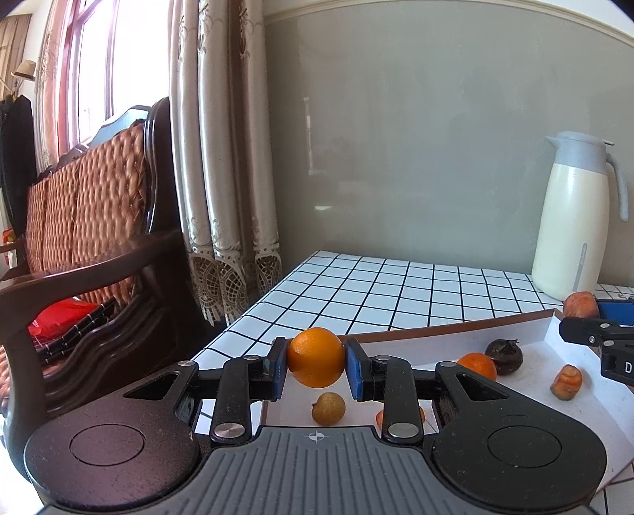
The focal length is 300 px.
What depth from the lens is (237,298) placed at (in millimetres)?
600

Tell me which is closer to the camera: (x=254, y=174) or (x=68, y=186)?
(x=254, y=174)

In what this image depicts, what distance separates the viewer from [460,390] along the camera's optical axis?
0.245 feet

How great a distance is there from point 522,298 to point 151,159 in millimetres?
799

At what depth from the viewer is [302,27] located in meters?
0.48

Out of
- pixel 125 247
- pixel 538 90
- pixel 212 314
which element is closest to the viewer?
pixel 538 90

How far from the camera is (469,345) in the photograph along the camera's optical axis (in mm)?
276

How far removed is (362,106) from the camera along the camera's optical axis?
50.8 cm

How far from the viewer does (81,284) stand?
400 millimetres

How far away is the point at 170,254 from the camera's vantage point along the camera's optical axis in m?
0.62

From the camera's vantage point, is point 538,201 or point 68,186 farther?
point 68,186

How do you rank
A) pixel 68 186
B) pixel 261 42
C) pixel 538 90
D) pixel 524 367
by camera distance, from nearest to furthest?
pixel 524 367
pixel 538 90
pixel 261 42
pixel 68 186

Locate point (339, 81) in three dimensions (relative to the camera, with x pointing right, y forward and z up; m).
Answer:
(0.046, 0.504, 0.385)

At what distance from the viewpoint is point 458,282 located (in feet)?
1.51

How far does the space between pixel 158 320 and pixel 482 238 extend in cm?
72.5

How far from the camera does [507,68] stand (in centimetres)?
36.3

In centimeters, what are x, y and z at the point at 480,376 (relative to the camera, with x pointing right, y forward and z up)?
(5.3, 8.2, -3.4)

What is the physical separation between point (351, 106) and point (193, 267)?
47.1 centimetres

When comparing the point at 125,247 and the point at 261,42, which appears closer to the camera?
the point at 261,42

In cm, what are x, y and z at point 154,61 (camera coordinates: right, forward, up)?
(-60.5, 76.9, 79.1)

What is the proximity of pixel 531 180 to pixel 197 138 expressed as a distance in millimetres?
641

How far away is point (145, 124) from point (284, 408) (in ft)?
2.26

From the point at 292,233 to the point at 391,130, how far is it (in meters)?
0.31
